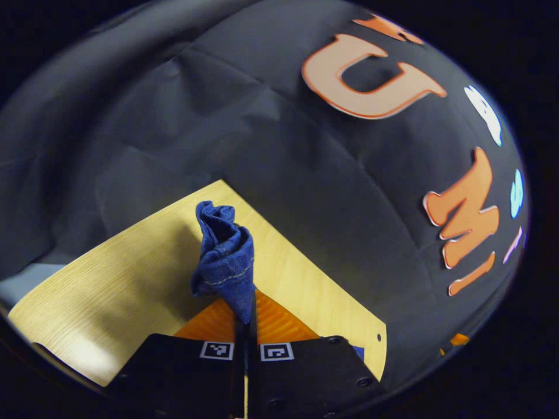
Seen from the camera, point column 311, row 223 lies at a depth of 22.8 inches.
The photo places the pale wooden tabletop seen at column 120, row 279 at a depth of 7.0 inches.
The depth at the black cloth wall seen at column 202, row 116 is 18.0 inches.
From the camera's viewpoint, the farther of point column 296, row 206 and point column 237, row 329 is point column 296, row 206.
